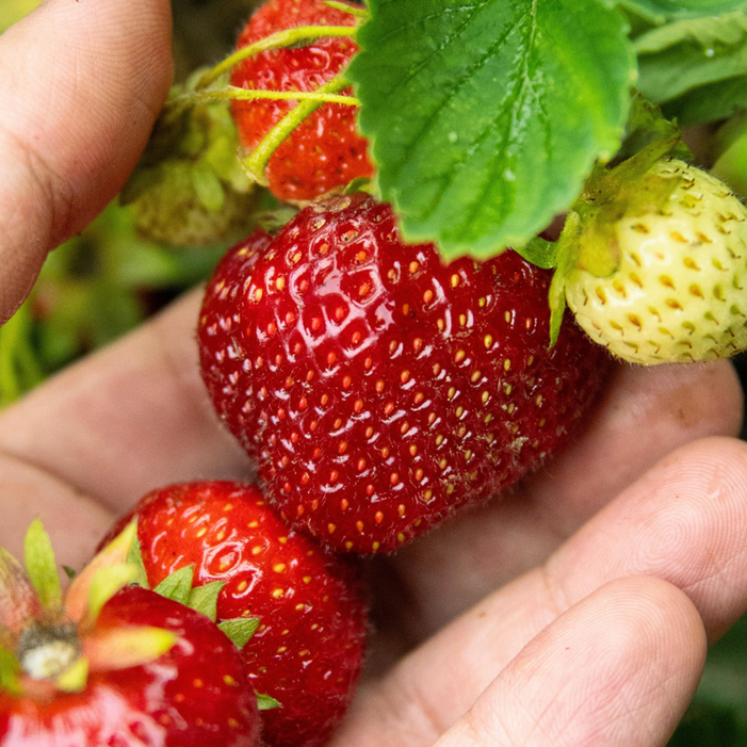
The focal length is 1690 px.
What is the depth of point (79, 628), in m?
0.18
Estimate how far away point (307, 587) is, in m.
0.21
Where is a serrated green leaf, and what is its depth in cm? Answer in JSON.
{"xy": [483, 85], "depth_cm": 18.4}
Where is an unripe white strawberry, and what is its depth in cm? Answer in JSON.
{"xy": [669, 269], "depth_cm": 18.1}
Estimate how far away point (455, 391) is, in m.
0.20
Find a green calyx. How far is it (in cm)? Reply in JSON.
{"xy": [609, 208], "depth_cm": 18.6}
